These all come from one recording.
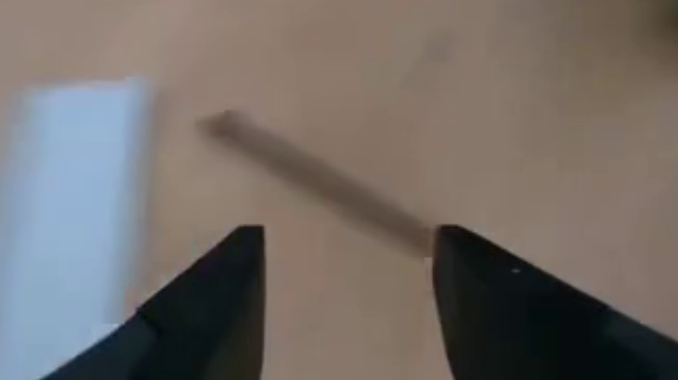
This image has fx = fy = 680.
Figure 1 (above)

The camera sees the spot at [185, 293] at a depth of 7.9cm.
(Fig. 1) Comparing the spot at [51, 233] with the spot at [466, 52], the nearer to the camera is the spot at [51, 233].
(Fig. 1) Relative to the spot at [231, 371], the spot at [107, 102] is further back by 19.1cm.
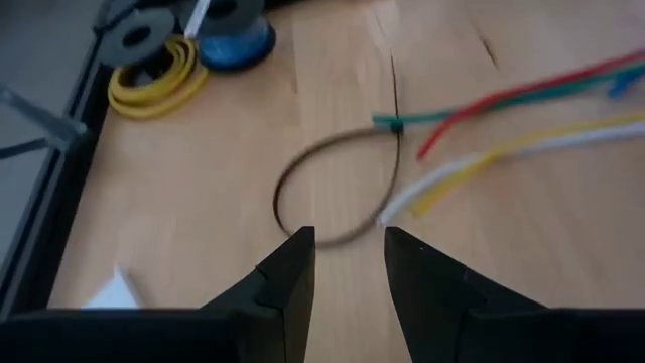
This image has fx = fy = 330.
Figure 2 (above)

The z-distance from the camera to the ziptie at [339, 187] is 18.6cm.
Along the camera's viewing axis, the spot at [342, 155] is 19.6cm out.
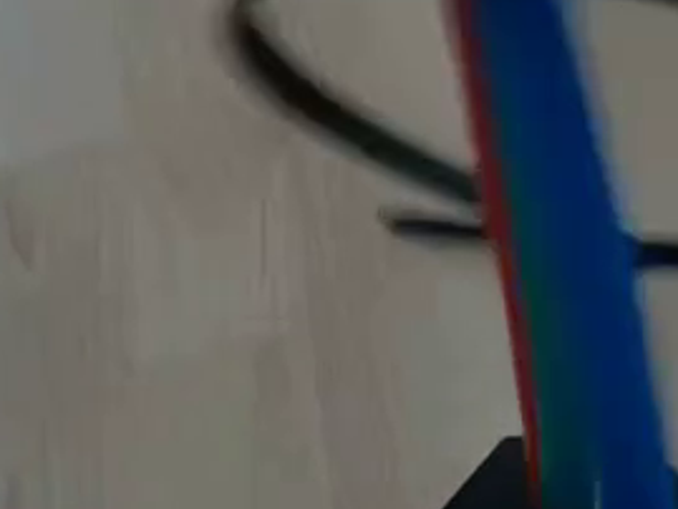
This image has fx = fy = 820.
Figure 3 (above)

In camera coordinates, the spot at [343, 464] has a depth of 16.3cm.
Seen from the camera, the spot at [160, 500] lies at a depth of 18.0cm.
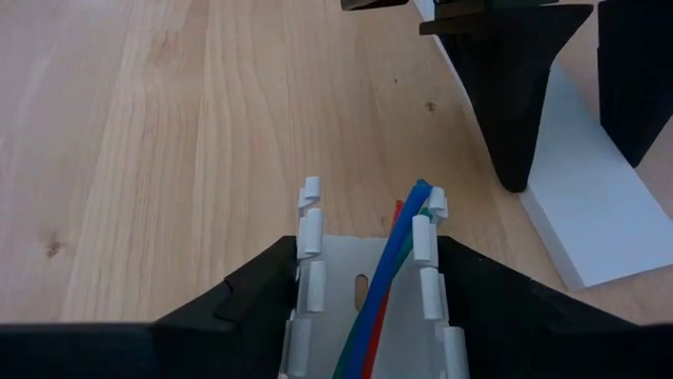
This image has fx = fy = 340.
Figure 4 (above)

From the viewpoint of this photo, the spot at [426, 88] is 17.0cm away.
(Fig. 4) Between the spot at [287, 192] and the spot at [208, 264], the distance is 4.1cm.
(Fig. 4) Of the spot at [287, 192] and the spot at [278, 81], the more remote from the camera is the spot at [278, 81].
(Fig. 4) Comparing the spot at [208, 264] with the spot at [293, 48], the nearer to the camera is the spot at [208, 264].
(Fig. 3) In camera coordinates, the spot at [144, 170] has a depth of 20.3cm.
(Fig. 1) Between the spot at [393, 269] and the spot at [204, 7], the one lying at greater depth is the spot at [204, 7].
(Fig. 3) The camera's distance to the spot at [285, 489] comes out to 16.7cm.
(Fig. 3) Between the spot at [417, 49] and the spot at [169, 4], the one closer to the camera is the spot at [417, 49].
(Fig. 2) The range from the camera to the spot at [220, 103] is 24.3cm.
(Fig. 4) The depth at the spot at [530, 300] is 6.5cm.
